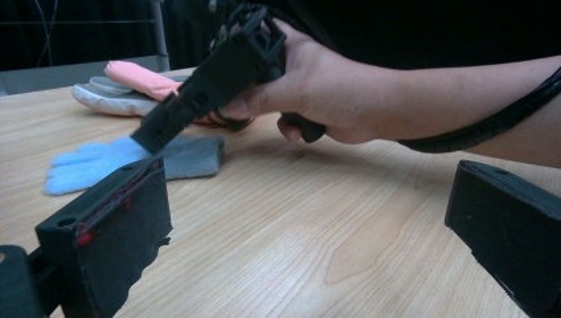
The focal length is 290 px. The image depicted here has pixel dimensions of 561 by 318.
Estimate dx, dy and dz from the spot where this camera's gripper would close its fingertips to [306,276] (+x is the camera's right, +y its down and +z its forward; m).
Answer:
(0.004, 0.056, 0.043)

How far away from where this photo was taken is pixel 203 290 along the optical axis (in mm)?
146

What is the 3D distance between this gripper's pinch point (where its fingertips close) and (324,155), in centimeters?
16.7

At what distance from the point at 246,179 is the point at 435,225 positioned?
0.470 feet

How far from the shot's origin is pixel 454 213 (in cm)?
9.0

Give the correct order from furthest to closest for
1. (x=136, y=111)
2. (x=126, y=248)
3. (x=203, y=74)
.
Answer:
1. (x=136, y=111)
2. (x=203, y=74)
3. (x=126, y=248)

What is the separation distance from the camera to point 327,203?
213 millimetres

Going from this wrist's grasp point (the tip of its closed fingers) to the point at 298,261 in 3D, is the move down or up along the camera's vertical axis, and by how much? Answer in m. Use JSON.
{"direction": "down", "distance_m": 0.051}

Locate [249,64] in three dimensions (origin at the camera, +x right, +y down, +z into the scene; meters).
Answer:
(-0.021, -0.063, 0.189)

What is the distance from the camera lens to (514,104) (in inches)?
7.38

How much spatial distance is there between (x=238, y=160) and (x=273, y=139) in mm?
55

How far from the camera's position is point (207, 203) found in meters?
0.207

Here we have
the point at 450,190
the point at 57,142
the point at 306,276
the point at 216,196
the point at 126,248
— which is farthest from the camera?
the point at 57,142

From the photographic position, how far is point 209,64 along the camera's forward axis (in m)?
0.188

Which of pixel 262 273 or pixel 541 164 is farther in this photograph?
pixel 541 164

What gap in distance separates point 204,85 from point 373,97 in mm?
120

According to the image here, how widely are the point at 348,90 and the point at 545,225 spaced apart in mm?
158

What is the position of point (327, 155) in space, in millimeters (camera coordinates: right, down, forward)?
(45, -4, 277)

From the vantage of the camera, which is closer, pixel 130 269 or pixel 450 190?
pixel 130 269

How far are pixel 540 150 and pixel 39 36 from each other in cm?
217.1

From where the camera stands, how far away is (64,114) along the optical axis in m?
0.335

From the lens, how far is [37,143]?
27.1 centimetres

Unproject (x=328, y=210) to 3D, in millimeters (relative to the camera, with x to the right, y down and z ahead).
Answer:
(35, 36, 206)

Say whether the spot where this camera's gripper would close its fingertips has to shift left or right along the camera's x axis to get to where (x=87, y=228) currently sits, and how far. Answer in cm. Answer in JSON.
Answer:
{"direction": "left", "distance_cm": 4.9}

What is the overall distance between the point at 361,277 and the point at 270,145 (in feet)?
0.541

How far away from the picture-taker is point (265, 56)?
7.43 inches

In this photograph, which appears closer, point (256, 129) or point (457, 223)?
point (457, 223)
